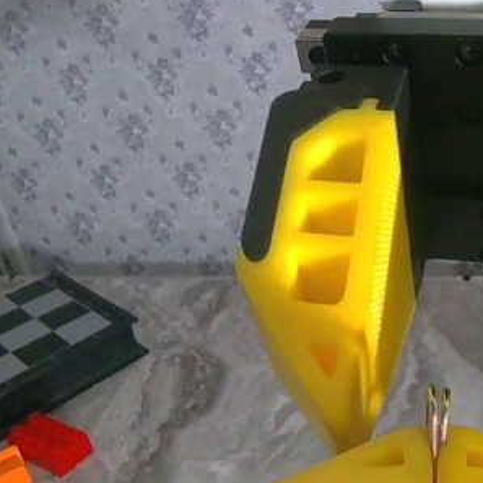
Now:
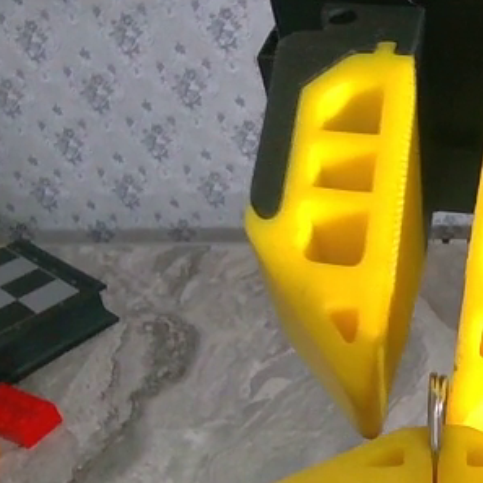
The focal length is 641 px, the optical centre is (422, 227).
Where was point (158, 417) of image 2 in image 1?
[185, 448]
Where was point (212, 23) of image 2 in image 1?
[243, 67]
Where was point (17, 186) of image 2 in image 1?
[53, 220]
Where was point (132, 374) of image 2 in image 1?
[161, 406]
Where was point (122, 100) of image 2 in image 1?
[156, 138]
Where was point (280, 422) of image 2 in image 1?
[303, 455]
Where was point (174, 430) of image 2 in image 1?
[201, 461]
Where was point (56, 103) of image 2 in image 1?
[93, 141]
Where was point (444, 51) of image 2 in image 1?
moved
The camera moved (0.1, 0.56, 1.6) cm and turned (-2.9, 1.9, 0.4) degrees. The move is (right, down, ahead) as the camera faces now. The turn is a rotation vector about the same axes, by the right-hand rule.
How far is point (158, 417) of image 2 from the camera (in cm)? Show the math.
Match in image 1: (185, 448)
Lens distortion: small
With the camera's turn undone = (185, 448) rotated by (2.9, -1.9, -0.4) degrees = (166, 417)
Shift in x = 166 - 158 = 8 px, too small to triangulate
Depth by eye: about 50.5 cm
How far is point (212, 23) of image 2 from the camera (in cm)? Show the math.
Match in image 1: (243, 67)
Lens distortion: small
With the camera's turn undone = (243, 67) rotated by (2.9, -1.9, -0.4) degrees = (216, 32)
Shift in y = 32 - 23 = 9 px, too small to triangulate
Depth by eye: about 69.7 cm
